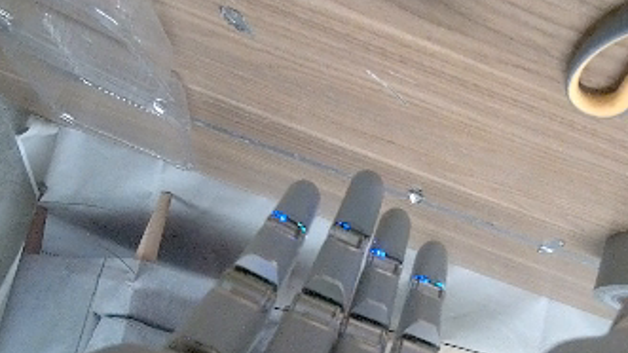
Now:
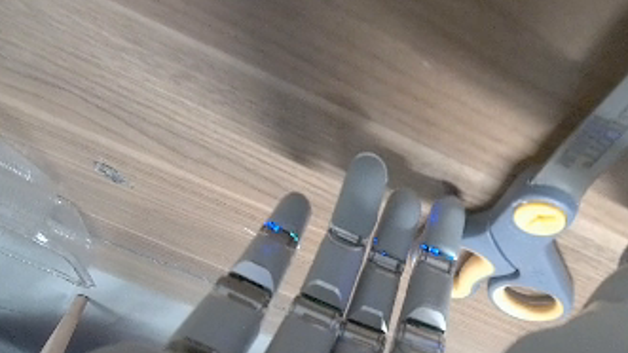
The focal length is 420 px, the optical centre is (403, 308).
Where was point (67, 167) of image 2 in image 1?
[185, 22]
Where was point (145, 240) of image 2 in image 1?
[244, 112]
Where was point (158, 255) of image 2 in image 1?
[252, 132]
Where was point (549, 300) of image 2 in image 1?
out of view
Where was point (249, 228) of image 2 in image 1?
[373, 71]
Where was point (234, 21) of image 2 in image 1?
out of view
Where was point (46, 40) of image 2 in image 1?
out of view
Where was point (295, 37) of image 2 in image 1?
out of view
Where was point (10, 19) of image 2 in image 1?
out of view
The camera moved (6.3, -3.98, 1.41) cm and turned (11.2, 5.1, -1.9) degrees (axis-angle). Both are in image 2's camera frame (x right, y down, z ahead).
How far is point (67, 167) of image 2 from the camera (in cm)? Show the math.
Match in image 1: (185, 22)
Lens distortion: small, but non-square pixels can throw off triangulation
Depth ≈ 29.7 cm
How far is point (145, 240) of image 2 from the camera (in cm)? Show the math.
Match in image 1: (244, 112)
Lens distortion: small, but non-square pixels can throw off triangulation
Depth ≈ 40.6 cm
